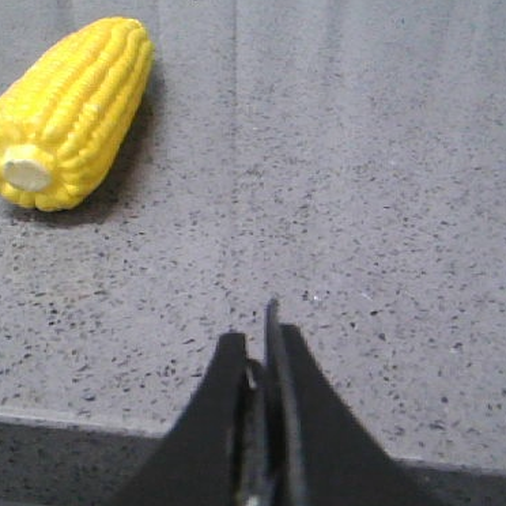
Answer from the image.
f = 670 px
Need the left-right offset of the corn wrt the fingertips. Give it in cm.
7.2 cm to the left
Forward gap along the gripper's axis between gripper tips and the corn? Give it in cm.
around 15.2 cm
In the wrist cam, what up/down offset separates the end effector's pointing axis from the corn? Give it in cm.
1.2 cm up
